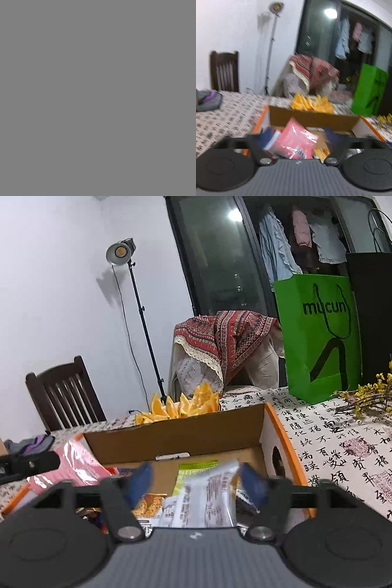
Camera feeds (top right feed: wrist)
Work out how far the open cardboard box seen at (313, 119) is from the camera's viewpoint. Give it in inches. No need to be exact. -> 14 inches
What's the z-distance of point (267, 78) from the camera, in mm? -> 1641 millimetres
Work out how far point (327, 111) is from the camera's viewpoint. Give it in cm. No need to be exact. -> 42 centimetres
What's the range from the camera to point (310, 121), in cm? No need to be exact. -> 35 centimetres
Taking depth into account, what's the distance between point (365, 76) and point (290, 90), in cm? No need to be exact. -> 67 centimetres
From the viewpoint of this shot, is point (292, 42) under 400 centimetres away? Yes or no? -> yes
